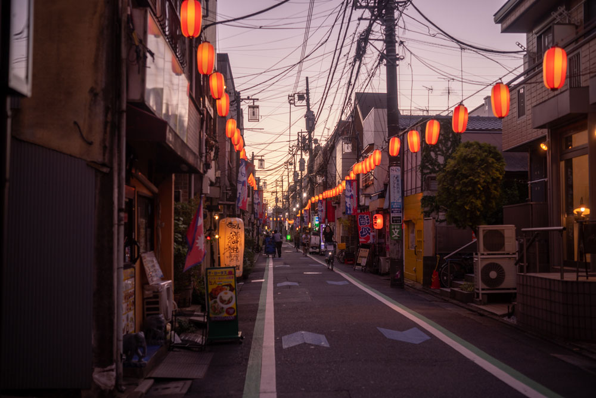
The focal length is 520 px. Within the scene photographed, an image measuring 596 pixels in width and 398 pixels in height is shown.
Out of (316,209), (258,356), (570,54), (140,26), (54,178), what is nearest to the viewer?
(54,178)

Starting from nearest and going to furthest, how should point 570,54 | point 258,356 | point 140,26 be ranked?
point 140,26, point 258,356, point 570,54

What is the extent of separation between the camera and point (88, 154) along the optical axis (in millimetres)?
6383

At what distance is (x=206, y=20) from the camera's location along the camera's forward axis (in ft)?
76.9

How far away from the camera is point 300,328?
36.7 feet

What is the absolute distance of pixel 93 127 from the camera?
646 centimetres

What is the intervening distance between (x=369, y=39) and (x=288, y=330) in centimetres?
1200

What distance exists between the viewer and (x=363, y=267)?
1112 inches

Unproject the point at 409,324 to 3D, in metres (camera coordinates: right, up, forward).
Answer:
(2.51, -2.81, 11.58)

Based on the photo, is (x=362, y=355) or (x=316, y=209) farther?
(x=316, y=209)

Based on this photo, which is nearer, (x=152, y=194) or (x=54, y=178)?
(x=54, y=178)

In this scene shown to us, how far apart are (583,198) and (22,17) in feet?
46.5

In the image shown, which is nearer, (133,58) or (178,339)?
(133,58)

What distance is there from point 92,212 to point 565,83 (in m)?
13.2

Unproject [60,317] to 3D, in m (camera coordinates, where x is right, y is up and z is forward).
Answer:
(-2.86, -1.42, 6.20)

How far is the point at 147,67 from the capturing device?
7.44m

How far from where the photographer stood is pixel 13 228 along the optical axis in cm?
606

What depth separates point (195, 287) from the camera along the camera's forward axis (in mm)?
15102

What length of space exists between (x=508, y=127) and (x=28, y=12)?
1751 cm

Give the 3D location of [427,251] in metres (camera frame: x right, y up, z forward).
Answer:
(5.48, -2.23, 21.89)

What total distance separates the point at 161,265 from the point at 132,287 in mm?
3360

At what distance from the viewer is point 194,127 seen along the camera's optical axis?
1254 centimetres

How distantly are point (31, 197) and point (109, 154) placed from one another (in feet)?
3.45
